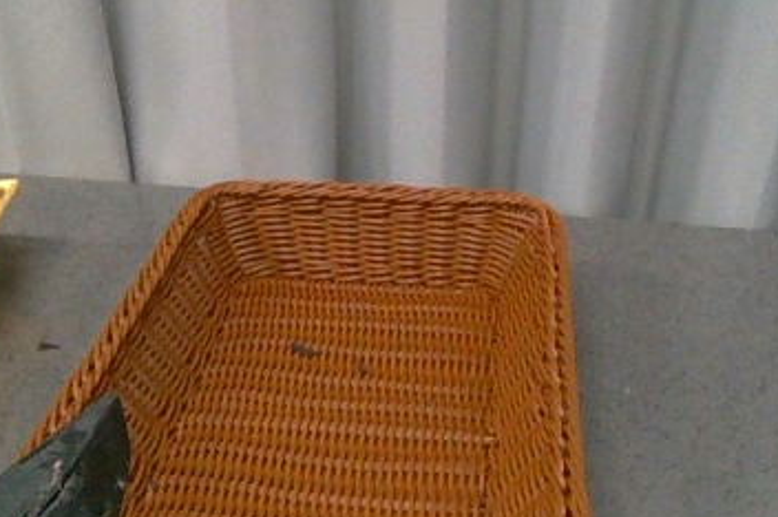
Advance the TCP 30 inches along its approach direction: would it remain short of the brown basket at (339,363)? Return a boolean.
false
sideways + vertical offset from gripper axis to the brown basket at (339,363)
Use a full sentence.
The in-plane displacement from the gripper axis to the brown basket at (339,363) amounts to 1.8 inches to the left and 10.4 inches down.
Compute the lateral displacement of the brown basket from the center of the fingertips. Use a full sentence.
Seen from the wrist camera, the brown basket is offset from the fingertips by 1.8 inches to the left.
